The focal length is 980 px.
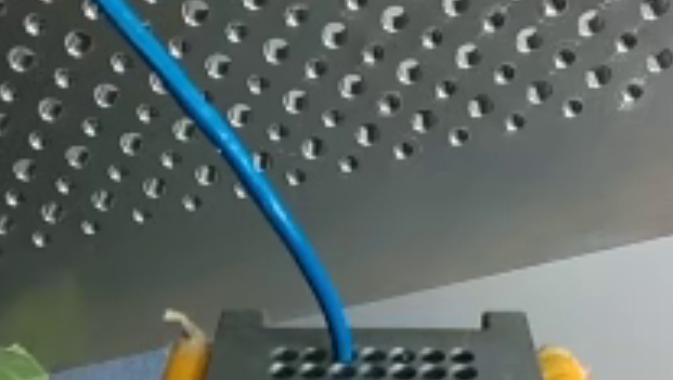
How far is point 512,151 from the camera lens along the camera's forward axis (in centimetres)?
34.7

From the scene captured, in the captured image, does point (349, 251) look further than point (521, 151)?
Yes

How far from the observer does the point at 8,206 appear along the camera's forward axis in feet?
1.186

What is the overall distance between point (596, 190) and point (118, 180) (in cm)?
17.4

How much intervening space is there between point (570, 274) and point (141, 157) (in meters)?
0.171

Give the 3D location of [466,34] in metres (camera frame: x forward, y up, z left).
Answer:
(0.320, 0.051, -0.042)

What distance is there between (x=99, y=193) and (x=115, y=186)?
1.0cm

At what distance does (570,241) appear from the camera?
1.221 feet

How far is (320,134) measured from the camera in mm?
343

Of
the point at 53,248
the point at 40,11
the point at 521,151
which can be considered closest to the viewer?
the point at 40,11

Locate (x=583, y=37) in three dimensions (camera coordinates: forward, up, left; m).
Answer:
(0.320, 0.050, -0.081)

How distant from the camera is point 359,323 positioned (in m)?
0.400

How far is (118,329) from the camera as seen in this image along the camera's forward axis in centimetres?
40.0

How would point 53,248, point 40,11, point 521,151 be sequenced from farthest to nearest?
point 53,248 → point 521,151 → point 40,11

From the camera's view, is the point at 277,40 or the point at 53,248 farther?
the point at 53,248

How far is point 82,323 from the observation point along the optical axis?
1.303ft

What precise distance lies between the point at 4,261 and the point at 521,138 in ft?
0.656

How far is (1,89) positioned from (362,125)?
122mm

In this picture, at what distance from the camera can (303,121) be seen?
13.38 inches

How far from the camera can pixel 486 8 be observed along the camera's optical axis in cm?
31.4

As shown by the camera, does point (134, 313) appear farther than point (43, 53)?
Yes

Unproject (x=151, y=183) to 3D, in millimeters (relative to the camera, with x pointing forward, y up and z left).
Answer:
(361, 2, 68)

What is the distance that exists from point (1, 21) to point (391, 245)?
0.519 feet
